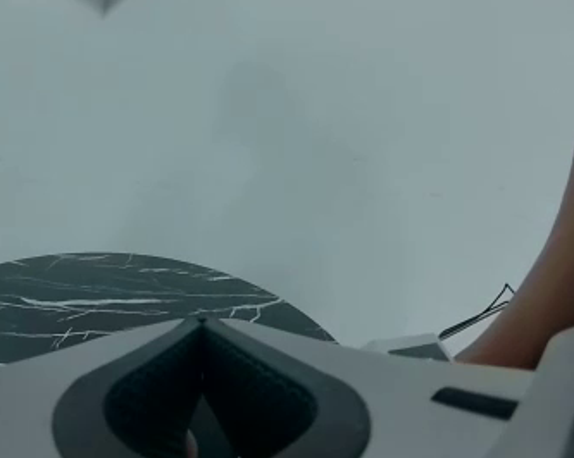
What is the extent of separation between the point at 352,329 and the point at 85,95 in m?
1.27

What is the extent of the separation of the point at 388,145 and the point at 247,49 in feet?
1.70

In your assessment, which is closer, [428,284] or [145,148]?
[145,148]

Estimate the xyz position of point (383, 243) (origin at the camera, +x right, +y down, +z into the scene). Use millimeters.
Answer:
(302, 48, 846)

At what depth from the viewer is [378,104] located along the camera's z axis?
74.7 cm

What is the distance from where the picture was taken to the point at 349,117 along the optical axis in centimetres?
75.5

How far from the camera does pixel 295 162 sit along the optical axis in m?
0.78

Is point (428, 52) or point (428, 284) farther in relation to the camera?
point (428, 284)

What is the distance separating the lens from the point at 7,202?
18.39 inches

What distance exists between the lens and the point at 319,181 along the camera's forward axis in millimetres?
799

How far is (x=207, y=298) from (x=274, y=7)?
0.87m

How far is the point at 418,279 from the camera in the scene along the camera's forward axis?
0.88 meters

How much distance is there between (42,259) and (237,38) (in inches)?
33.92

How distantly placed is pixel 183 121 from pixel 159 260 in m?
0.45

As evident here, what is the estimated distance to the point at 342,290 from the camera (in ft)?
2.88

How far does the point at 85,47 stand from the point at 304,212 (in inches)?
38.14

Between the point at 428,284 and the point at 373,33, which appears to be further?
the point at 428,284

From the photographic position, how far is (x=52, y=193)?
0.66m

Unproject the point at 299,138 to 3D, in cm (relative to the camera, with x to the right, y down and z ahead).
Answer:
(4.4, -26.8, 76.7)

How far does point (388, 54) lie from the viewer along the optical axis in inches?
27.90

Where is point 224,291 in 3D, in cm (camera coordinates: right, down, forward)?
(-13.9, 15.0, 59.6)
